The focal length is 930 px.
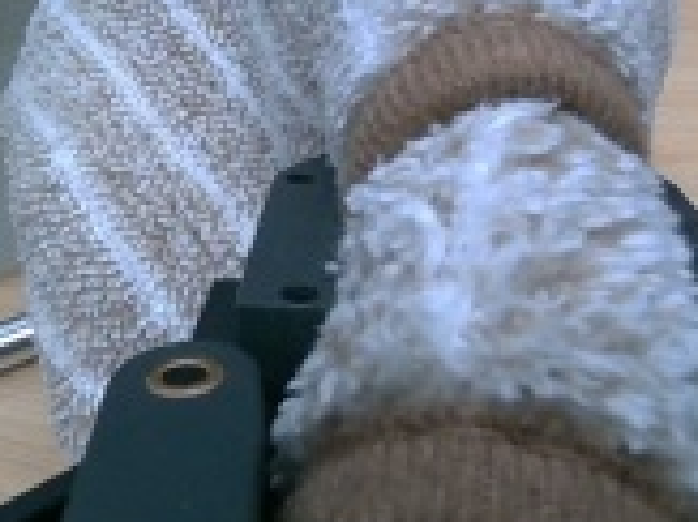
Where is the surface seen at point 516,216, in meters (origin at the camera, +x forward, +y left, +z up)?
(0.072, -0.013, 0.004)

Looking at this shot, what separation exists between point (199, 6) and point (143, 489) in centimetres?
7.6

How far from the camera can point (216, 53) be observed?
0.118 m

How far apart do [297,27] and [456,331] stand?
55 mm

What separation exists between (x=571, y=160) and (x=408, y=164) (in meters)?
0.014

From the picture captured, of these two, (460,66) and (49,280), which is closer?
(460,66)

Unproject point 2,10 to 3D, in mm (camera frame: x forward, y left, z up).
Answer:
(320, 119, 87)

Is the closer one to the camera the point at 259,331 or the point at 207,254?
the point at 259,331

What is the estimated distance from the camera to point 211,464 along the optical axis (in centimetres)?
6.5

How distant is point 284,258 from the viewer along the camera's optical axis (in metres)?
0.089

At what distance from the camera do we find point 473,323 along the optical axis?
6.6cm

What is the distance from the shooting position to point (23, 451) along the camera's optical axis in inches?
7.51

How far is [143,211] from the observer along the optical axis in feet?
0.361

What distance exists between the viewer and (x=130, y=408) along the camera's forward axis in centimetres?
7.0

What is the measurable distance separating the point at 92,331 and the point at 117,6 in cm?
4.6

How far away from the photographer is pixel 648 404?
2.51 inches

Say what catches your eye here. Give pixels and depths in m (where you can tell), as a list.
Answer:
- bands [490, 74]
- rolled towel [340, 74]: 0.098 m

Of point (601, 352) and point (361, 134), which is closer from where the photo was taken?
point (601, 352)
